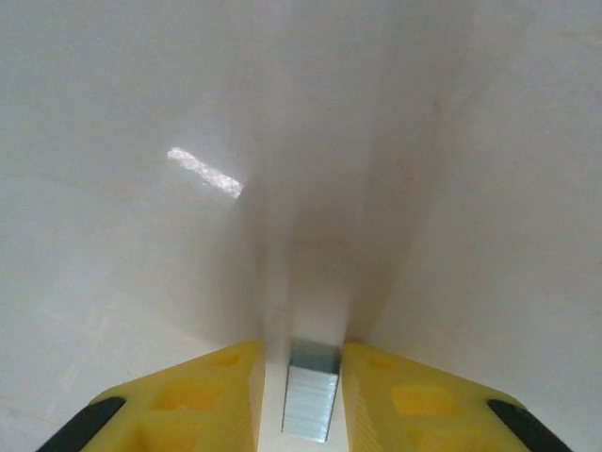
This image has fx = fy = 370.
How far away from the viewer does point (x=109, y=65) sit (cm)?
6.8 cm or so.
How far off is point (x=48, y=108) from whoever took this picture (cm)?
The camera is 7.4 cm from point (x=48, y=108).
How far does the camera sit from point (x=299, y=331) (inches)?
Around 3.6 in.
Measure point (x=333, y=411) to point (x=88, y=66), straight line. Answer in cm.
Estimated: 10.0 cm.
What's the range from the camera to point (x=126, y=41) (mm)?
It's roughly 65 mm from the lens.
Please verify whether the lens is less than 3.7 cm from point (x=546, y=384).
no
